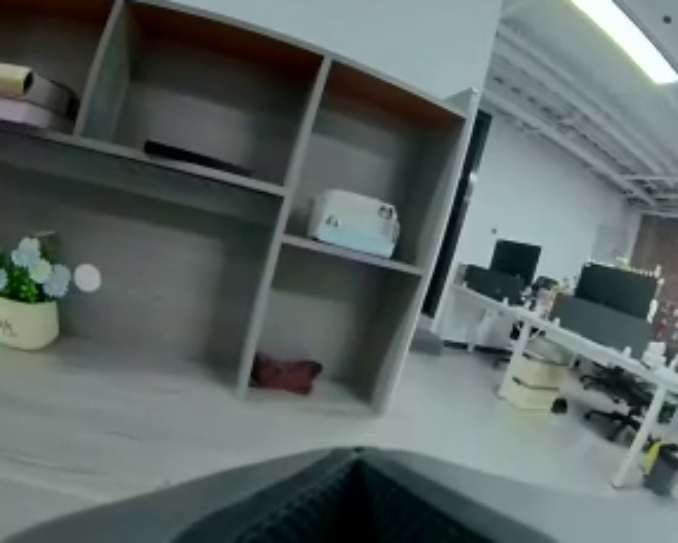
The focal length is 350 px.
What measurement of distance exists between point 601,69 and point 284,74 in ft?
10.422

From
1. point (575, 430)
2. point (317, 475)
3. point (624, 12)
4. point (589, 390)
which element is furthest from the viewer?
point (589, 390)

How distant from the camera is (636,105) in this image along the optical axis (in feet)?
8.311

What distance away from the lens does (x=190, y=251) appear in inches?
22.83

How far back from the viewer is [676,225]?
3.845 meters

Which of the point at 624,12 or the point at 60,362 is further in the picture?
the point at 624,12

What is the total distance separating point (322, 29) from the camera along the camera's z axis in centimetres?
55.6

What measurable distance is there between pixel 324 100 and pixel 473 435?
2165 mm

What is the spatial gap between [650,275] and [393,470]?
8.727 ft

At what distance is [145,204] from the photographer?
54.4 centimetres

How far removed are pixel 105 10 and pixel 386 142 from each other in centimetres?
50.8

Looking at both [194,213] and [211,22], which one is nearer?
[211,22]

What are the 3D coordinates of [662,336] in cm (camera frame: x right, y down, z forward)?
(203.1, 40.1, 173.5)

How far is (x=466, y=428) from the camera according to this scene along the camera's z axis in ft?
6.959

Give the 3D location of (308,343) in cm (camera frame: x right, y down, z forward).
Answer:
(-5.9, 13.8, 66.8)

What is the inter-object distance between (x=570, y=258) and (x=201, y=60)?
4876 mm

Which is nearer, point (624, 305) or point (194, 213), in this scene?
point (194, 213)

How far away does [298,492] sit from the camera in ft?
0.262

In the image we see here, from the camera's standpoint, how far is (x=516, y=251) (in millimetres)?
3184

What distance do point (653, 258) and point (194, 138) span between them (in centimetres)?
597.5

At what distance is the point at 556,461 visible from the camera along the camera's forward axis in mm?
1867

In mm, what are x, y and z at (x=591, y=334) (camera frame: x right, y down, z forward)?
(1754, 431, 2127)

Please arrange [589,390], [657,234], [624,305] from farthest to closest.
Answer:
[657,234] → [589,390] → [624,305]
